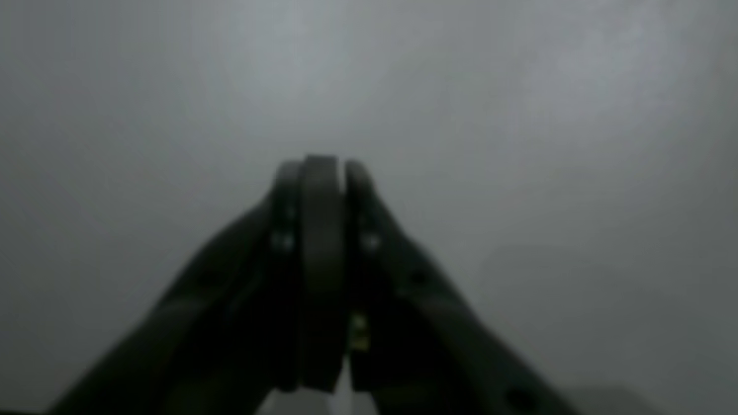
> Compute the norm of the vector from pixel (700, 150) to pixel (205, 235). (Unit: inches)
5.4
> Compute the norm of the vector from pixel (700, 368) to pixel (630, 62). (Unit: inches)
3.2
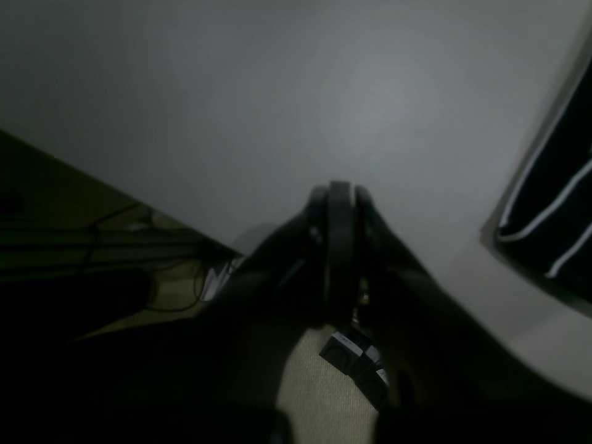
> Compute the norm of the vector from pixel (273, 115) to pixel (164, 183). (Unit: inches)
3.2
> Compute the norm of the vector from pixel (534, 340) to pixel (556, 323). (Unit: inches)
0.6
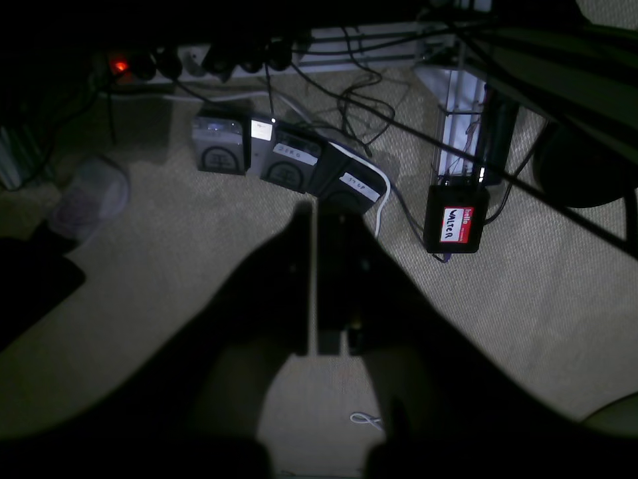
> Compute the norm of the vector from pixel (76, 376) to pixel (314, 128). (Unit: inches)
43.2
> Compute the norm of the vector from pixel (544, 227) to pixel (149, 235). (Unit: inches)
33.1
